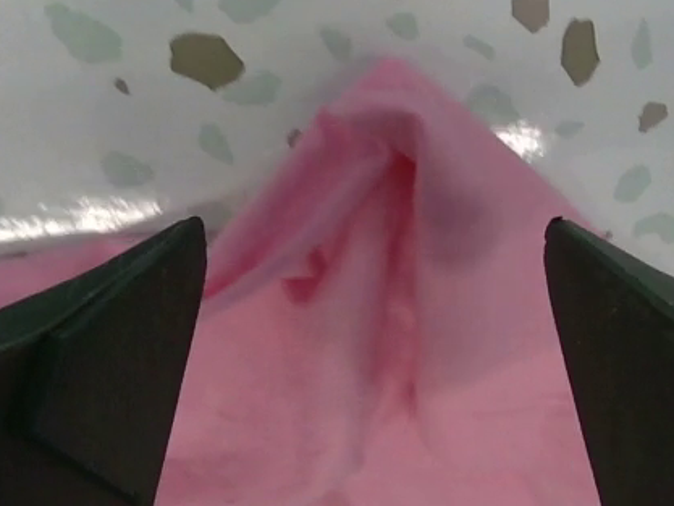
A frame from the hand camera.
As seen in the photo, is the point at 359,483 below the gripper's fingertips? yes
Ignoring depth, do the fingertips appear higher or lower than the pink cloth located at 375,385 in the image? higher
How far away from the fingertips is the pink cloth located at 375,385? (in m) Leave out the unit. 0.085
